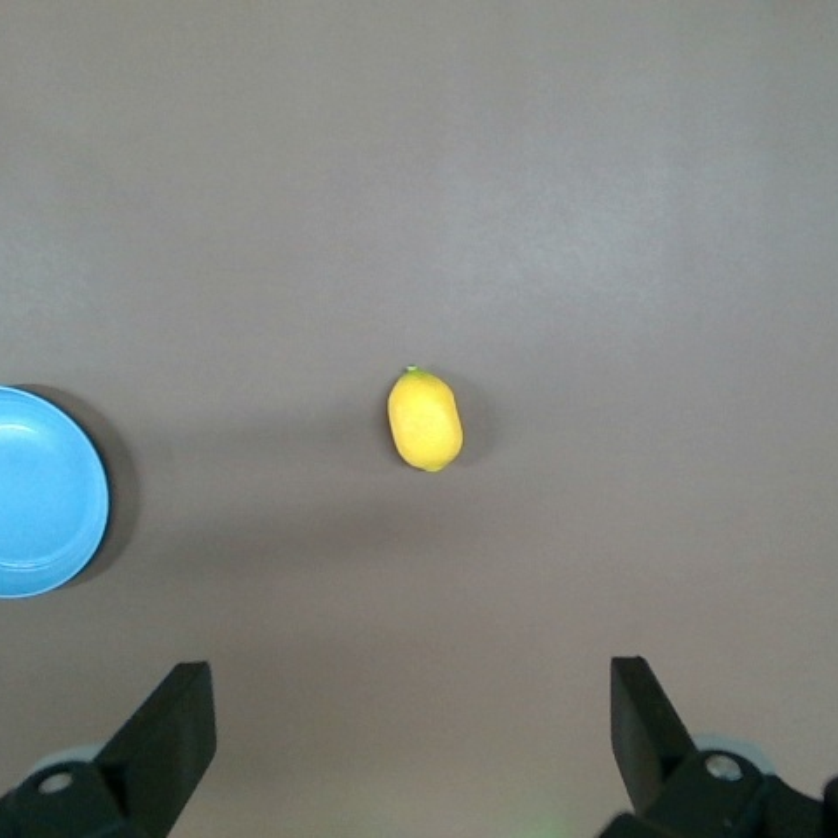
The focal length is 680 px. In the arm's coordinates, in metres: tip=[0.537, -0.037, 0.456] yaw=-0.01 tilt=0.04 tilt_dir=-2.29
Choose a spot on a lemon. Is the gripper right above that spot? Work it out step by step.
Lemon: pixel (425, 419)
Spot straight below the gripper: (452, 424)
Offset right in the image ~ -0.022 m
Offset up in the image ~ 0.005 m
Image right, in the arm's axes = (cos(yaw), sin(yaw)) = (cos(-0.01), sin(-0.01)) = (1.000, -0.010)
Image up, in the arm's axes = (-sin(yaw), cos(yaw)) = (0.010, 1.000)
Move = offset right * image right + offset up * image up = -0.022 * (1.000, -0.010) + 0.005 * (0.010, 1.000) = (-0.022, 0.005) m
Target = tip + move = (0.537, -0.037) + (-0.022, 0.005) = (0.515, -0.032) m
Length of the move = sqrt((-0.022)**2 + 0.005**2) = 0.023 m
Lined up (within 0.02 m)? 0.023 >= 0.02, so no
